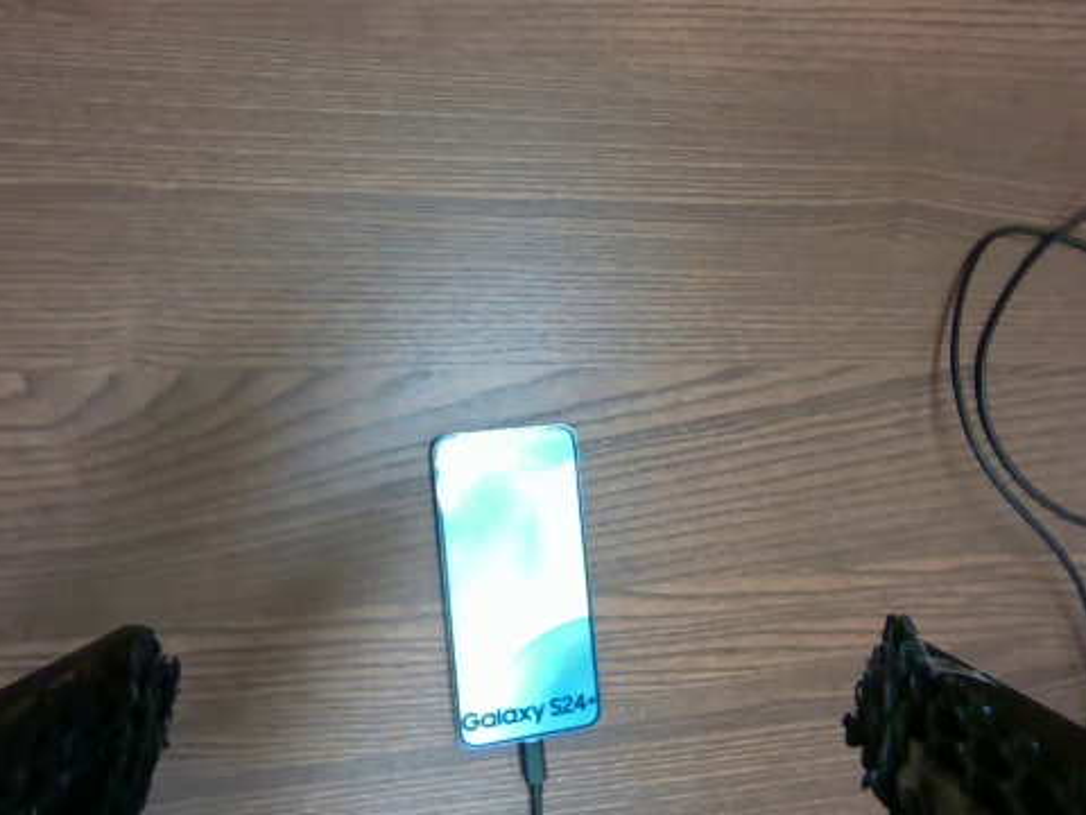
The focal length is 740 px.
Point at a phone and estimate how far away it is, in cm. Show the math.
Position in the image: (507, 472)
Opposite edges: (503, 431), (529, 738)
Size in pixels = sqrt((529 - 503)^2 + (738 - 431)^2) = 308 px
Physical size ≈ 15.6 cm
Depth = focal length * physical size / size in pixels = 740 * 15.6 / 308 = 37.5 cm
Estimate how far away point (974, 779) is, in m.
0.077
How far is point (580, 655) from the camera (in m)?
0.381
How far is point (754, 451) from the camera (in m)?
0.422
